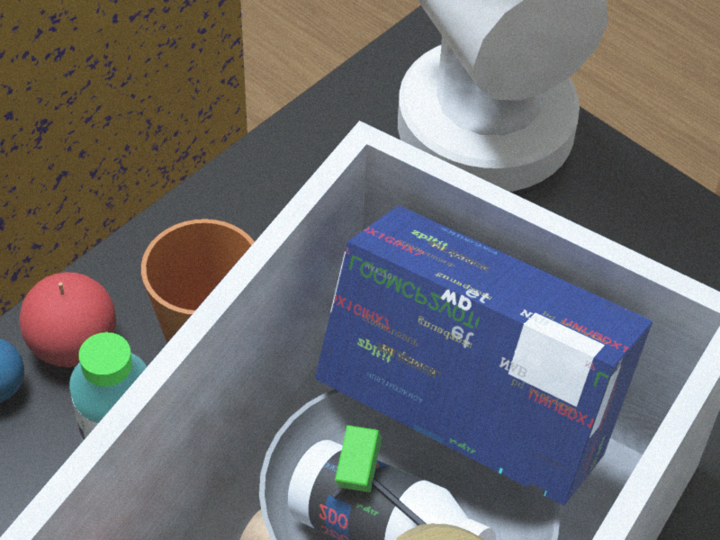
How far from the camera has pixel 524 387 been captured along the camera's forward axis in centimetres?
85.5

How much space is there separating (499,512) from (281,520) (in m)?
0.133

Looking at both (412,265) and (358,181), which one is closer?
(412,265)

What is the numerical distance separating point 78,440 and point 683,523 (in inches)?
15.20

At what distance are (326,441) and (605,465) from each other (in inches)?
7.85

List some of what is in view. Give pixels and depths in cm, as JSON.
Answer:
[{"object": "block", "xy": [358, 458], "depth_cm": 84.9}]

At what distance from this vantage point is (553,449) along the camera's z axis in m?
0.861

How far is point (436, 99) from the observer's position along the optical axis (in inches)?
44.84

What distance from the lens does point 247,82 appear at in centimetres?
219.7

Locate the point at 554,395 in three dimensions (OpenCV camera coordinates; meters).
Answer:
(0.106, 0.068, 0.847)

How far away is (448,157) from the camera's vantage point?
110.9 cm

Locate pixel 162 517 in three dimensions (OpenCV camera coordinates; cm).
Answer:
(-11.6, 14.5, 90.9)

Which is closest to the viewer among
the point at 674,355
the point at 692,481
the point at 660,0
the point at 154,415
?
the point at 154,415

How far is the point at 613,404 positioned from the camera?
87.2cm

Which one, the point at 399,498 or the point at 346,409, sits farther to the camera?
the point at 346,409

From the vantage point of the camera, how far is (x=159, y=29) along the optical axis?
55.03 inches

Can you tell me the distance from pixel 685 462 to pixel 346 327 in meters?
0.210

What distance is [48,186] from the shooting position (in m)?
1.406
